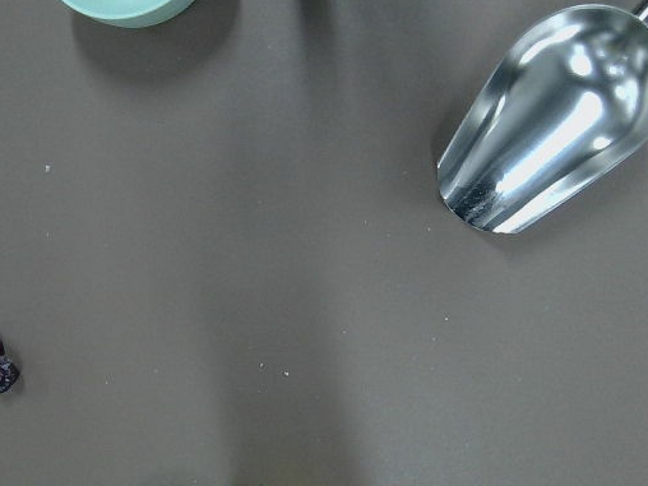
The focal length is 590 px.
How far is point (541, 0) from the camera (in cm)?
39.4
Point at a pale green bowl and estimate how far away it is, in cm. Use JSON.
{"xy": [114, 0], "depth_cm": 44.2}
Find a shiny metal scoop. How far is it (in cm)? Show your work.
Location: (573, 97)
Edges: (518, 42), (612, 167)
Size in the image = sqrt((612 - 518)^2 + (167 - 42)^2) = 156 px
Physical size: about 9.6 cm
Depth = focal length * physical size / size in the image = 590 * 9.6 / 156 = 36.3 cm
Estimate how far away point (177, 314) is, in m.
0.444
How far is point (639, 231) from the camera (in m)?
0.382
